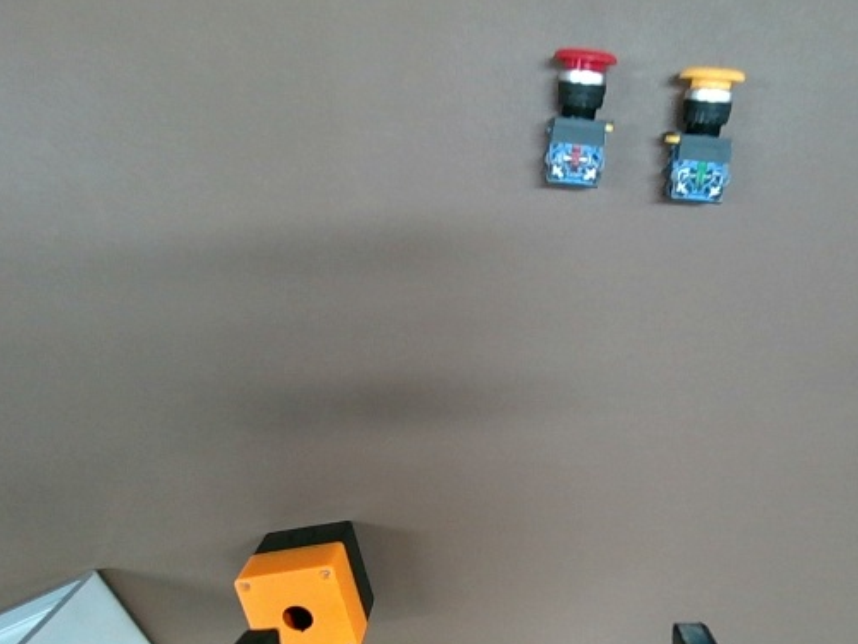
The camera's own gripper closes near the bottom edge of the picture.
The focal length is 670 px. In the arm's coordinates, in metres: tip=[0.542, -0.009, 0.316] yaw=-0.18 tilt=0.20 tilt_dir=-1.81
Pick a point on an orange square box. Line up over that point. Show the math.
Orange square box: at (303, 593)
Where the gripper would land: (505, 338)
Gap right in the image ~ -0.145 m
Gap up in the image ~ -0.166 m
Image right, in the arm's axes = (cos(yaw), sin(yaw)) = (cos(-0.18), sin(-0.18)) = (0.984, -0.179)
Image up, in the arm's axes = (-sin(yaw), cos(yaw)) = (0.179, 0.984)
Move = gap right * image right + gap up * image up = -0.145 * (0.984, -0.179) + (-0.166) * (0.179, 0.984) = (-0.172, -0.137) m
New position = tip + move = (0.542, -0.009) + (-0.172, -0.137) = (0.370, -0.146) m
Distance to move = sqrt((-0.172)**2 + (-0.137)**2) = 0.220 m
Lined up already (within 0.02 m)? 0.220 >= 0.02, so no
